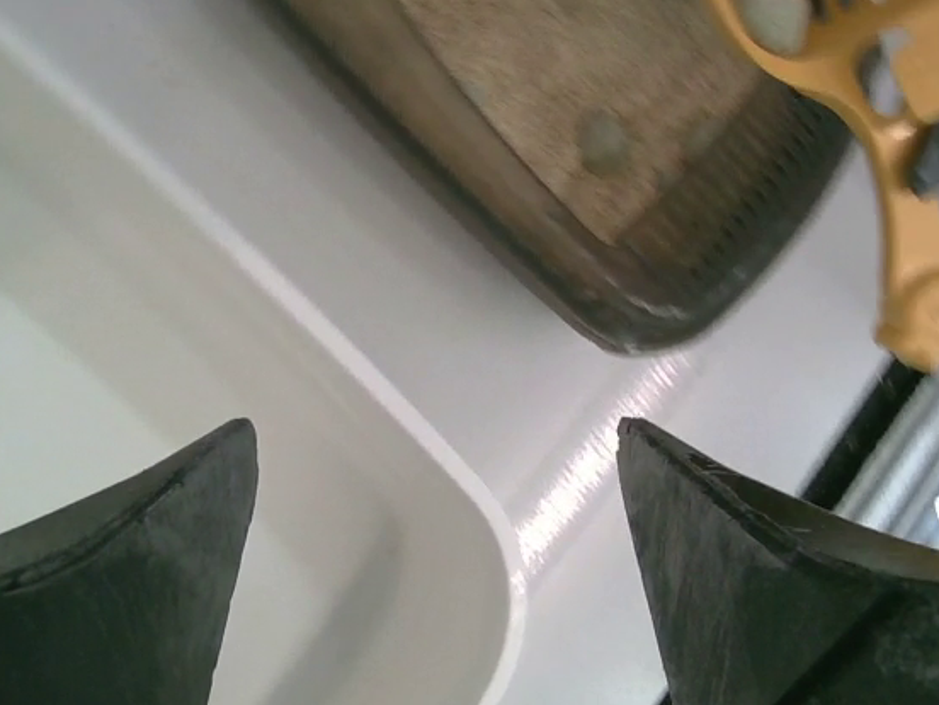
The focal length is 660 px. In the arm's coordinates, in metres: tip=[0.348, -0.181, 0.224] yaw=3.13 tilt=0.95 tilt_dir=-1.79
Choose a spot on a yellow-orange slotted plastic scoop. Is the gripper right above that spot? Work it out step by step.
Yellow-orange slotted plastic scoop: at (934, 312)
Where the gripper would land: (346, 407)
Error right in the picture ≈ 0.226 m
Error up in the picture ≈ 0.038 m
Picture right, in the arm's axes = (cos(yaw), sin(yaw)) = (cos(3.13), sin(3.13)) = (-1.000, 0.012)
Picture up, in the arm's axes = (-sin(yaw), cos(yaw)) = (-0.012, -1.000)
Move = error right × picture right + error up × picture up = 0.226 × (-1.000, 0.012) + 0.038 × (-0.012, -1.000) = (-0.226, -0.035) m
Goal = tip + move = (0.348, -0.181) + (-0.226, -0.035) = (0.122, -0.216) m
Length of the move = √((-0.226)² + (-0.035)²) = 0.229 m
Lined up (within 0.02 m)? 0.229 ≥ 0.02, so no
